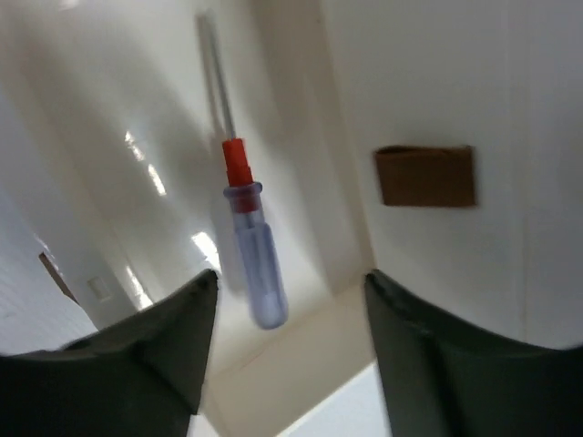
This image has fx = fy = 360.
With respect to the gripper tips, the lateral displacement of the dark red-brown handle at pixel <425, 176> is 46 millimetres to the right.
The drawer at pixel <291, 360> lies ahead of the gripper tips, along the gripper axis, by 20 millimetres.
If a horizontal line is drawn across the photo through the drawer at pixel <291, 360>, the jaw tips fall above it.
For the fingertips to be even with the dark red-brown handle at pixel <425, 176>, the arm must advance 10 millimetres.
